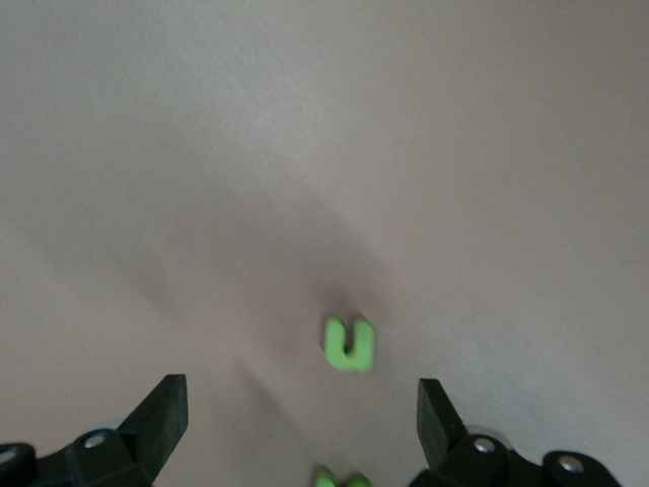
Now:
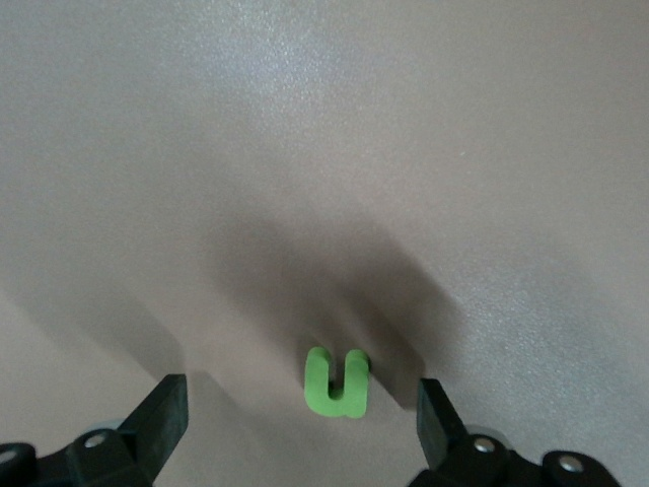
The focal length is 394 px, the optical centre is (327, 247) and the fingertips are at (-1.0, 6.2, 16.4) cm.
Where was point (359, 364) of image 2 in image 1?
[367, 330]
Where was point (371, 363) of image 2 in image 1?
[375, 332]
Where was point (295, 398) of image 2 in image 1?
[315, 357]
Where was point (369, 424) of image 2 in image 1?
[374, 381]
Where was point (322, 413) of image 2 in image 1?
[340, 369]
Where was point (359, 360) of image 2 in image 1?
[366, 328]
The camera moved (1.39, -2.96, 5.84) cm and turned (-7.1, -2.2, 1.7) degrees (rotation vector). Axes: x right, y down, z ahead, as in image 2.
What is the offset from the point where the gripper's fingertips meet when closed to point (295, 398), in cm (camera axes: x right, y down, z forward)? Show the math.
Match in image 1: (315, 357)
Lens distortion: small
With the camera's turn undone = (315, 357) rotated by (7.1, 2.2, -1.7) degrees = (333, 306)
Parallax in y = 306 − 398 = -92 px
Pixels from centre = 306 − 247 = 59 px
Depth = (focal length × move down − pixels from centre × move ahead) ÷ parallax = (394 × (-2.96) − 59 × 5.84) ÷ (-92) = (-1166.24 − 344.56) ÷ (-92) = -1510.8 ÷ (-92) = 16.4 cm
Right of the camera = (x − centre x) × depth ÷ focal length = (295 − 327) × 16.4 ÷ 394 = -1.3 cm
Down from the camera = (y − centre y) × depth ÷ focal length = (398 − 247) × 16.4 ÷ 394 = 6.3 cm
From the fingertips = (right, down, depth) − fingertips = (-1.3, 6.3, 16.4) − (-1.0, 6.2, 16.4) = (-0.3, 0.1, 0.0) cm
Is that point where the fingertips would close? yes
